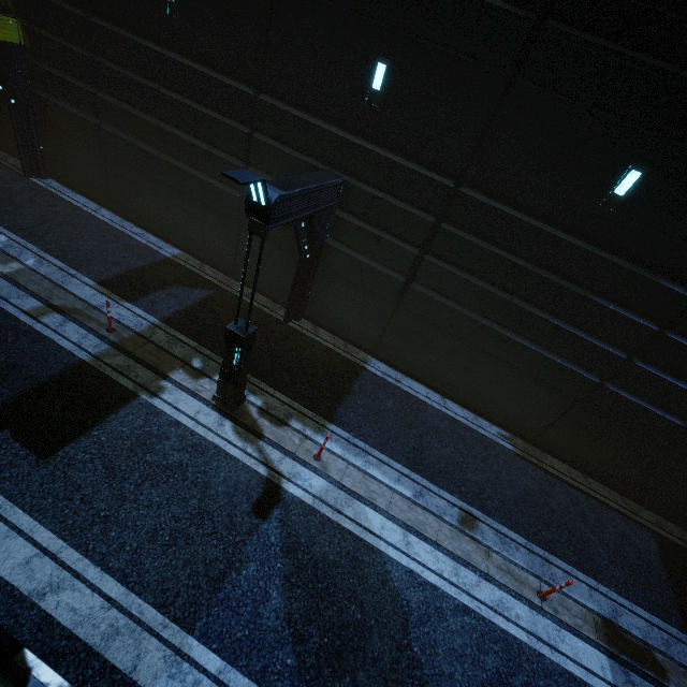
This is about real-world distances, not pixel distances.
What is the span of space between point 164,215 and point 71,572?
37.7 feet

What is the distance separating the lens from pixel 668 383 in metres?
8.73

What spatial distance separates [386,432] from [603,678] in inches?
250

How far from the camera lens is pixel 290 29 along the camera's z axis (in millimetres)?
8453

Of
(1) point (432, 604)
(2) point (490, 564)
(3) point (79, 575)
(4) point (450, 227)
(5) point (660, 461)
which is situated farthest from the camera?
(5) point (660, 461)

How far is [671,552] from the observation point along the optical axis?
9719 millimetres

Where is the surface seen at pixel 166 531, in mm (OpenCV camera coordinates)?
(-3199, 3413, 6223)

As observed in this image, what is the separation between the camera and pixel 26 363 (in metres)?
7.77

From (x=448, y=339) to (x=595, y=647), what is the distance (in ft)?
25.1

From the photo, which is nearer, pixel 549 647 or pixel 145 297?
pixel 549 647

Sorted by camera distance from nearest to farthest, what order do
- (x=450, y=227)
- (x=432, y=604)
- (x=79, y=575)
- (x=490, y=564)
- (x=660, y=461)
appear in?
1. (x=79, y=575)
2. (x=432, y=604)
3. (x=490, y=564)
4. (x=450, y=227)
5. (x=660, y=461)

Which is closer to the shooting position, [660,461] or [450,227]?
[450,227]

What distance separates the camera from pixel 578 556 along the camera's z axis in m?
8.62

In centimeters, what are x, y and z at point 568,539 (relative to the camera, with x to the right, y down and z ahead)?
(584, 508, 891)

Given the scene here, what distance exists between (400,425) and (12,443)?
8.69 m

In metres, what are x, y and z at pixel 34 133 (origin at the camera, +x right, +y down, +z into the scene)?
(-11.54, -7.85, 12.84)

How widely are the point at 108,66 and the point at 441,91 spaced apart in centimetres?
1026

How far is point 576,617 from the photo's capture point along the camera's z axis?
24.4ft

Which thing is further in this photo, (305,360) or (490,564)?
(305,360)

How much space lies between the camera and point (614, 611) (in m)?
7.84

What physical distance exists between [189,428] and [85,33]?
1242 cm

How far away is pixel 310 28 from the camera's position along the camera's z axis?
326 inches

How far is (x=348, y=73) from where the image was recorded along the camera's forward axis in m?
8.41
